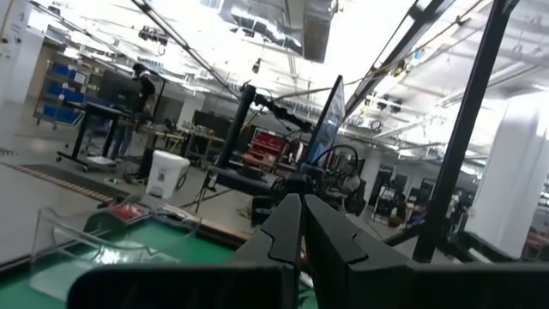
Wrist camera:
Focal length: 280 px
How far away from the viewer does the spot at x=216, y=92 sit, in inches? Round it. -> 211 in or so.
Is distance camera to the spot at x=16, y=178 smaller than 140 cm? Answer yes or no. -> No
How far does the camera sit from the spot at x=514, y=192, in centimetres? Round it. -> It's about 345 cm away.
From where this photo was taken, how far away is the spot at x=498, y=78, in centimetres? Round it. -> About 356 cm.
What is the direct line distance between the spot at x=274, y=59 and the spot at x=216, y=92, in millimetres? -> Roughly 1274 mm in a straight line.
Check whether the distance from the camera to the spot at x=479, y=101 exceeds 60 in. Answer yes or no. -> No
